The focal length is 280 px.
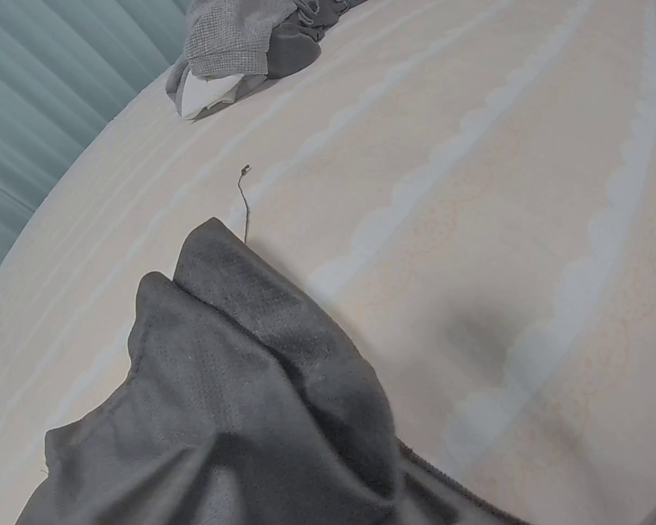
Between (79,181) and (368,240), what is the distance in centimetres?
71.2

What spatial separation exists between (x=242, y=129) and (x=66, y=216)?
1.443 feet

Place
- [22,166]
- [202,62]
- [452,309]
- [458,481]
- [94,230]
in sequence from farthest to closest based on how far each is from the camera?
1. [22,166]
2. [94,230]
3. [202,62]
4. [452,309]
5. [458,481]

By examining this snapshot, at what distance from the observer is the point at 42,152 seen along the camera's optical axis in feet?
2.744

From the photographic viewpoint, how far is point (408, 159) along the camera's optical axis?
0.138 m

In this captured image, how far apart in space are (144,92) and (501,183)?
1.094m

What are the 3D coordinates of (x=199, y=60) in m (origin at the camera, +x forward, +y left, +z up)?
(0.226, 0.115, 0.203)

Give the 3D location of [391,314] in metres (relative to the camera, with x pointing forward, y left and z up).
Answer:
(0.101, -0.023, -0.018)

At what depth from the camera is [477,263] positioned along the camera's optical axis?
0.329 feet

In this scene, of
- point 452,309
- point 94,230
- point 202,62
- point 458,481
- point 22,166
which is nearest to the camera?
point 458,481

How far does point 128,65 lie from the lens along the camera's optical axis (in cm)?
92.8

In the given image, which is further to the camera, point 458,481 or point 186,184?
point 186,184

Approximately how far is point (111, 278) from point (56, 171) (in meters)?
1.389

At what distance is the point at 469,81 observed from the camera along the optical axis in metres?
0.157

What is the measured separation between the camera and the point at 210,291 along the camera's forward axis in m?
0.139

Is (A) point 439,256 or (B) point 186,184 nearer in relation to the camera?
(A) point 439,256

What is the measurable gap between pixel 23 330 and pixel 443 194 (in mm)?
473

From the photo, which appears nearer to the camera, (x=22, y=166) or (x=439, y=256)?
(x=439, y=256)

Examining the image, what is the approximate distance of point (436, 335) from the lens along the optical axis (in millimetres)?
92

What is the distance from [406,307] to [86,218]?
419 mm

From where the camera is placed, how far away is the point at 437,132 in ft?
0.465

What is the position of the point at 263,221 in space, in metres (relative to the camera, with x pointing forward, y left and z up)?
(0.150, 0.034, 0.023)

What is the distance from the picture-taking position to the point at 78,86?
2.710 ft
